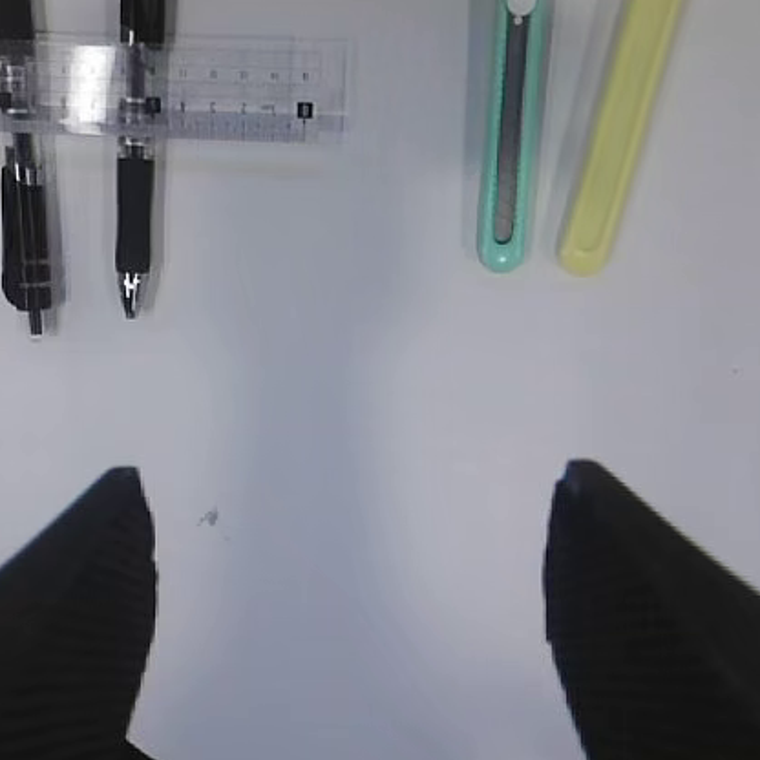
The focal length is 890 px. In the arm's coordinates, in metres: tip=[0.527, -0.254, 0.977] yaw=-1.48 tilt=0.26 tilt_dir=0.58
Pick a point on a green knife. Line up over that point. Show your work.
Green knife: pixel (512, 81)
Spot straight below the gripper: (400, 268)
Gap right in the picture ≈ 0.035 m
Gap up in the picture ≈ 0.061 m
Picture right, in the arm's axes = (cos(yaw), sin(yaw)) = (cos(-1.48), sin(-1.48)) = (0.091, -0.996)
Picture up, in the arm's axes = (-sin(yaw), cos(yaw)) = (0.996, 0.091)
Move = gap right · picture right + gap up · picture up = 0.035 · (0.091, -0.996) + 0.061 · (0.996, 0.091) = (0.064, -0.029) m
Target = tip + move = (0.527, -0.254) + (0.064, -0.029) = (0.591, -0.283) m
Length of the move = √(0.064² + (-0.029)²) = 0.070 m
Lined up to begin with (within 0.02 m)? 0.070 ≥ 0.02, so no
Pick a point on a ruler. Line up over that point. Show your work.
Ruler: pixel (95, 81)
Spot straight below the gripper: (400, 268)
Gap right in the picture ≈ -0.102 m
Gap up in the picture ≈ 0.061 m
Picture right, in the arm's axes = (cos(yaw), sin(yaw)) = (cos(-1.48), sin(-1.48)) = (0.091, -0.996)
Picture up, in the arm's axes = (-sin(yaw), cos(yaw)) = (0.996, 0.091)
Move = gap right · picture right + gap up · picture up = -0.102 · (0.091, -0.996) + 0.061 · (0.996, 0.091) = (0.051, 0.107) m
Target = tip + move = (0.527, -0.254) + (0.051, 0.107) = (0.578, -0.147) m
Length of the move = √(0.051² + 0.107²) = 0.119 m
Lined up to begin with (within 0.02 m)? 0.119 ≥ 0.02, so no
